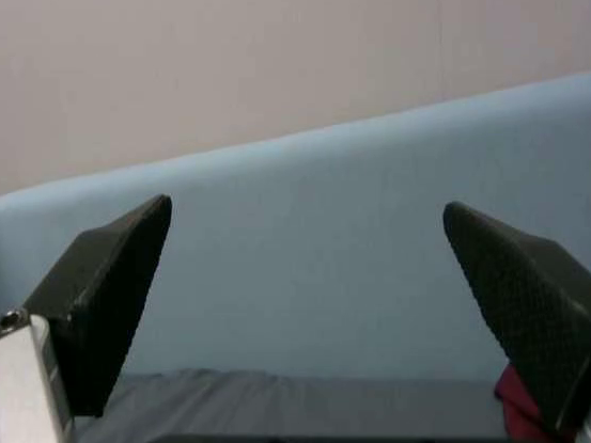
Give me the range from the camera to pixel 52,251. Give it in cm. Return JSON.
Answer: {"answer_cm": 51}
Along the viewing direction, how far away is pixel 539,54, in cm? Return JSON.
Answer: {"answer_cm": 67}
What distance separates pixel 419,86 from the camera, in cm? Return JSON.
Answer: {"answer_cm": 73}
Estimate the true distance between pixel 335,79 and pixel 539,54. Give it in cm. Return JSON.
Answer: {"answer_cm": 39}
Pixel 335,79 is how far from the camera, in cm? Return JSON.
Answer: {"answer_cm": 75}
